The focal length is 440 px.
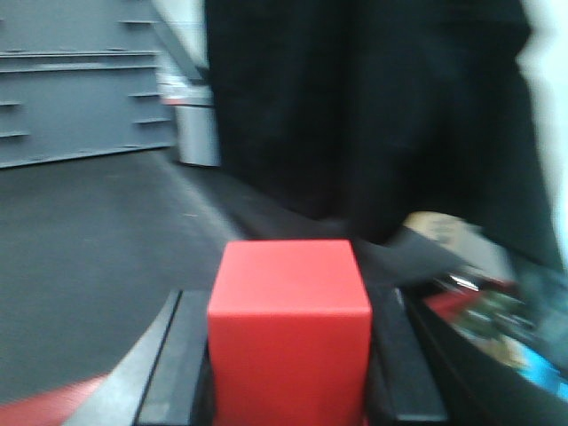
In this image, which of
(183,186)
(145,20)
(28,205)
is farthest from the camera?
(145,20)

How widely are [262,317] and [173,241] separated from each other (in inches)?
24.69

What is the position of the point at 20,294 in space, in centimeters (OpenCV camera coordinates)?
(-32.4, 11.8, 54.5)

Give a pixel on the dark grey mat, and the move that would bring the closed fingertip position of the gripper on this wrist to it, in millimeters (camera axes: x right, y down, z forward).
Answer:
(80, 248), offset (-300, 45, 532)

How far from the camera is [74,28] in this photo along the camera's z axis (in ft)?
3.171

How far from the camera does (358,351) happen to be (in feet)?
0.285

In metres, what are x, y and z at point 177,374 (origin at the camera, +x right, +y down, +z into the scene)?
(-0.020, 0.033, 0.082)

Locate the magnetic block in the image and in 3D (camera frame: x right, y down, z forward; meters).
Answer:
(287, 328), at (0.001, 0.025, 0.083)

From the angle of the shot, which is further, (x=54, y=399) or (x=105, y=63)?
(x=105, y=63)

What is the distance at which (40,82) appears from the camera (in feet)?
3.091

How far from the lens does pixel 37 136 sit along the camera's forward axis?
0.969 meters

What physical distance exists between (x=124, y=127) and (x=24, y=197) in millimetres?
319

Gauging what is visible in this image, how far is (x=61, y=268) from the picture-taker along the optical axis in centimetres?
60.1

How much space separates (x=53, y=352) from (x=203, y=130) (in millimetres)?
527

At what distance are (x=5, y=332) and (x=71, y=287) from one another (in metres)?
0.095

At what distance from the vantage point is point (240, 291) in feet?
0.292

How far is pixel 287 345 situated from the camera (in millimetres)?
84

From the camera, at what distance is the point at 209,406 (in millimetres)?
87

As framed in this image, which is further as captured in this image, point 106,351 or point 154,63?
point 154,63
